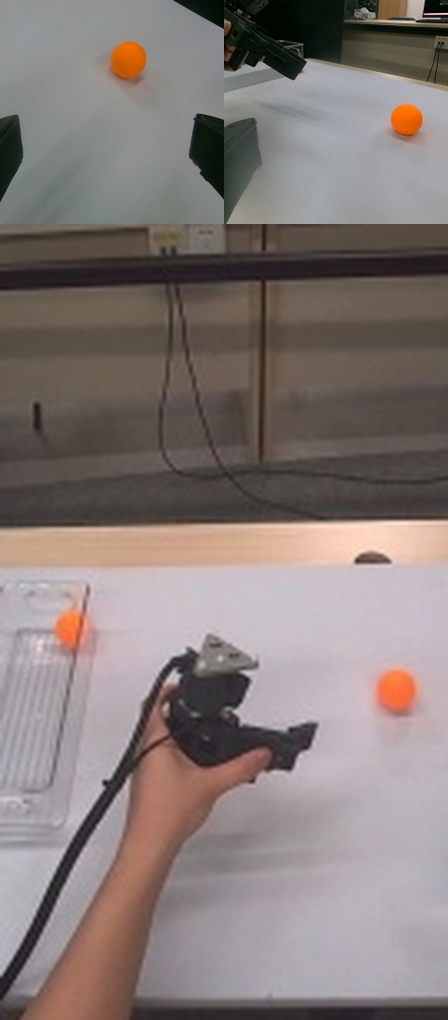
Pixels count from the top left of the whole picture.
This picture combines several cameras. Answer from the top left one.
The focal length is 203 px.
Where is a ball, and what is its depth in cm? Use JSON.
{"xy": [128, 59], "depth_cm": 21.3}
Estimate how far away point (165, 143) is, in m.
0.20
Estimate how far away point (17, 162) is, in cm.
8.9
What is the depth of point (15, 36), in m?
0.25
